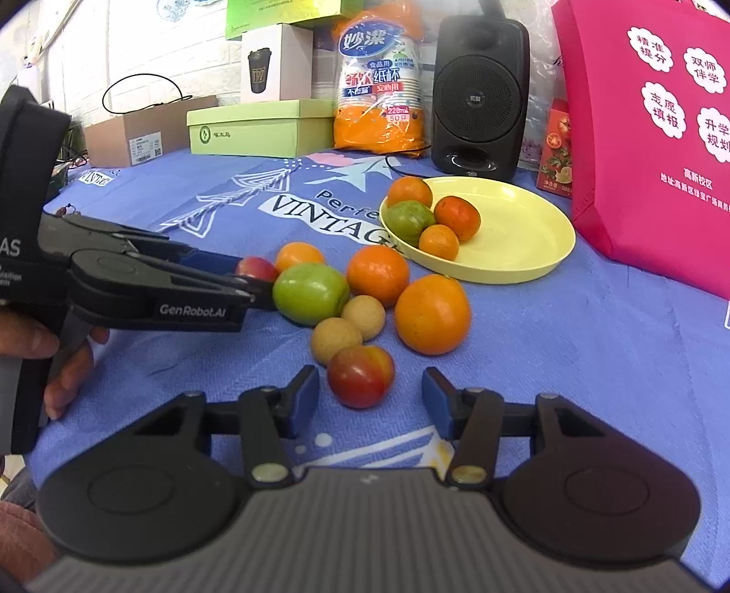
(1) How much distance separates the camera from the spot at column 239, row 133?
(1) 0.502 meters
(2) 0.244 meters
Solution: (1)
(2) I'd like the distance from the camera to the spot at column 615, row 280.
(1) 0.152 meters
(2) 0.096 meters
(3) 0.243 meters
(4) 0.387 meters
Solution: (3)
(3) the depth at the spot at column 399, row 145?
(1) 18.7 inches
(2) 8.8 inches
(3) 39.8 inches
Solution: (1)
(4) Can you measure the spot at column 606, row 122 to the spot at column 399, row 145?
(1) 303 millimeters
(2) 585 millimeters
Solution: (1)
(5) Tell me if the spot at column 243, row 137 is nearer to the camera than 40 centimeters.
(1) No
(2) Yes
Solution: (1)
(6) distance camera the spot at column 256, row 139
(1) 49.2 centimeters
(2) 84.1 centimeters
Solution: (1)
